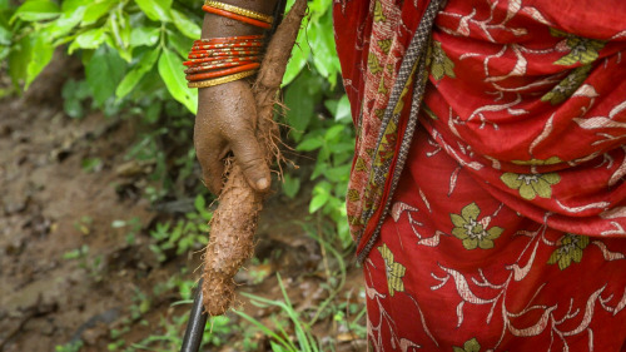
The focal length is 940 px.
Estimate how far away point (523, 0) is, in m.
0.65
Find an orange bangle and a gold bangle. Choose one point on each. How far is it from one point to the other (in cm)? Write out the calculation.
Orange bangle: at (219, 60), depth ≈ 78.6 cm
Gold bangle: at (220, 79), depth ≈ 79.0 cm
Difference in the image plane ≈ 1.5 cm
Depth difference = 79.0 − 78.6 = 0.4 cm
Straight-line distance = √(difference in the image plane² + depth difference²) = √(1.5² + 0.4²) = 1.6 cm
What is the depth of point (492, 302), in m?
0.77
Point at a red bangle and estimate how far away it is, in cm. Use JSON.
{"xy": [222, 73], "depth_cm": 78.8}
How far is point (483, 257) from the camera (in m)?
0.76
